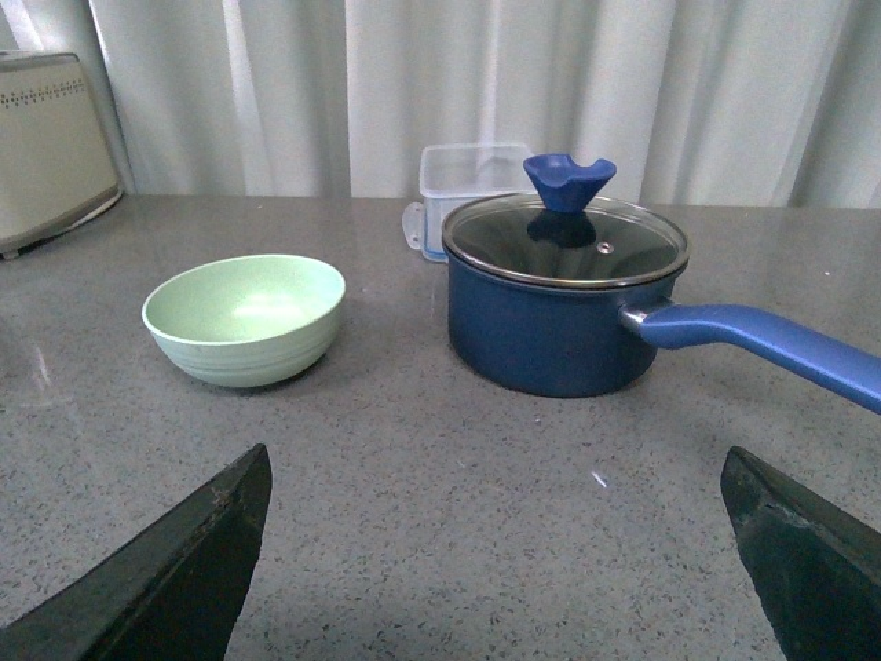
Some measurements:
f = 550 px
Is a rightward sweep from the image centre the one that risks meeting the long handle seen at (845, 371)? yes
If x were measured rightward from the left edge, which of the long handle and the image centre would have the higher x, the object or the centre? the object
